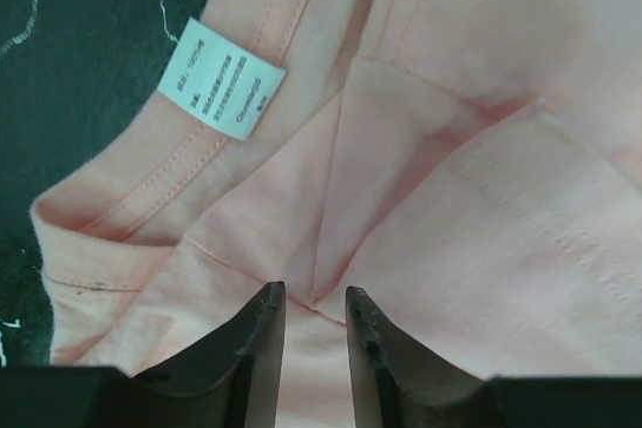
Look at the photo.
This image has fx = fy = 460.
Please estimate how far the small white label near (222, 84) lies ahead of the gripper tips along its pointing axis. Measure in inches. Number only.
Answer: 1.8
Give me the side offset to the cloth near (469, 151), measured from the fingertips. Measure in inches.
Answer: right: 1.8
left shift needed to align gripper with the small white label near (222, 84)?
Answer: Yes.
